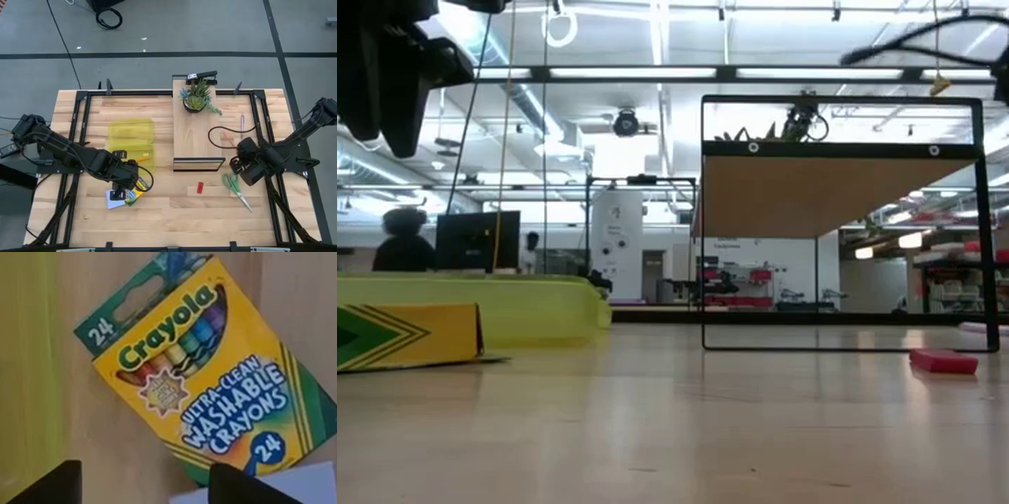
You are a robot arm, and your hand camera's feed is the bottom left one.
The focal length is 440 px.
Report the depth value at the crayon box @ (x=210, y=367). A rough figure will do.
8 in
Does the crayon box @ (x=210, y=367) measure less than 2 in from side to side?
no
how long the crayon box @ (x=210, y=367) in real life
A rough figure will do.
5 in
